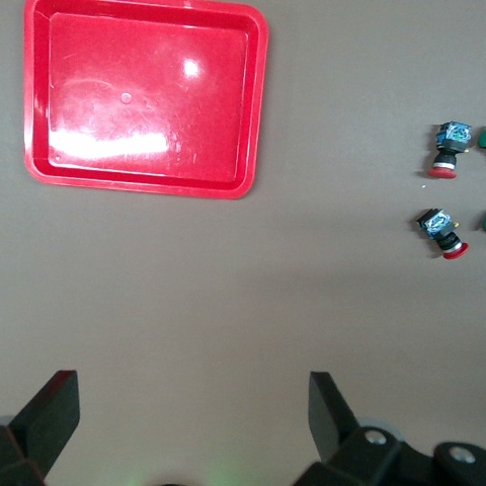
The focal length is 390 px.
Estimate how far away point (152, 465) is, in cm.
69.4
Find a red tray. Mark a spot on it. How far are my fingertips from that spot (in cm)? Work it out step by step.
Where the fingertips would meet: pixel (194, 395), depth ≈ 16.4 cm
Red tray: pixel (144, 101), depth ≈ 57.6 cm
Forward = object depth - fingertip depth = 57.6 - 16.4 = 41.2 cm
Right of the fingertips ≈ -9.9 cm
Down from the fingertips ≈ -27.7 cm
Distance = √(forward² + right² + down²) = √(41.2² + (-9.9)² + (-27.7)²) = 50.6 cm
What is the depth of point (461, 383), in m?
0.675
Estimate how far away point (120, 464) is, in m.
0.692
